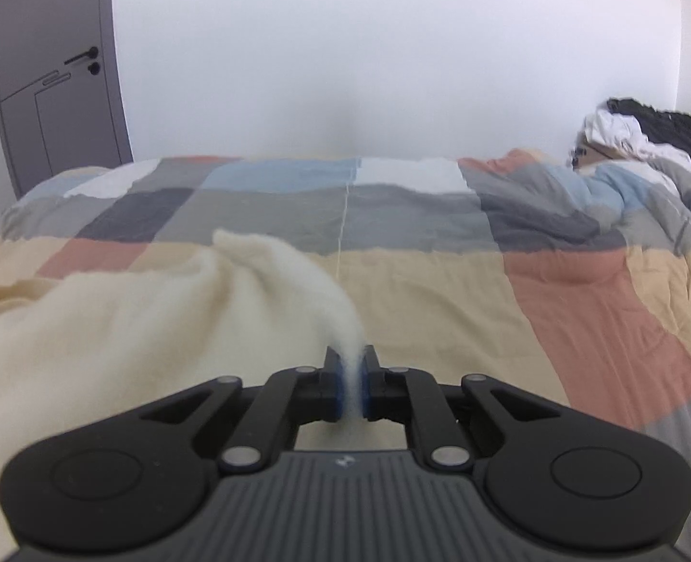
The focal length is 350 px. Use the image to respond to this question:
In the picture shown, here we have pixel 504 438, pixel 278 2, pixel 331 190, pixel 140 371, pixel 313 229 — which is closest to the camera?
pixel 504 438

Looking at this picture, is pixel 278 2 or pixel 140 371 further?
pixel 278 2

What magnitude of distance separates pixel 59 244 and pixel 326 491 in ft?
2.086

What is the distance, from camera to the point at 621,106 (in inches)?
29.64

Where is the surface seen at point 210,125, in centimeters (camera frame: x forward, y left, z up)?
(114.7, 48.5, 55.5)

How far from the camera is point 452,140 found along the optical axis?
1.087 m

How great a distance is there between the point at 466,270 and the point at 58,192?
0.889 m

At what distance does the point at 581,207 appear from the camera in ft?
1.461

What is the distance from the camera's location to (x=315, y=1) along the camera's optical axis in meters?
0.870

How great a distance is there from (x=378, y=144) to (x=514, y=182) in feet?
2.206

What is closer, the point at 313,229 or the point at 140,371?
the point at 140,371

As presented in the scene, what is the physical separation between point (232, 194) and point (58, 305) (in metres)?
0.377

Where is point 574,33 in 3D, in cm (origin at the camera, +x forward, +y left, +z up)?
(78.4, -74.4, 79.7)

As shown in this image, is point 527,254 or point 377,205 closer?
point 527,254

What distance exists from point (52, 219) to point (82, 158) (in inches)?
39.98

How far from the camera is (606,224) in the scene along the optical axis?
1.321 ft

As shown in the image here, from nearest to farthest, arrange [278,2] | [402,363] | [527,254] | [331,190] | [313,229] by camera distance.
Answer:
[402,363], [527,254], [313,229], [331,190], [278,2]

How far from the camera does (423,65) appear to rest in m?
0.959

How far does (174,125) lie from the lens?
1.153m

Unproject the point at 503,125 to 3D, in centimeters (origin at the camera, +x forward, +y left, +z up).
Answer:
(102.5, -51.6, 50.8)

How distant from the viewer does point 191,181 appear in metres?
0.627

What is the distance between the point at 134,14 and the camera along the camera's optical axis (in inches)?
34.68

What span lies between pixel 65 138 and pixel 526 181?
1774 mm
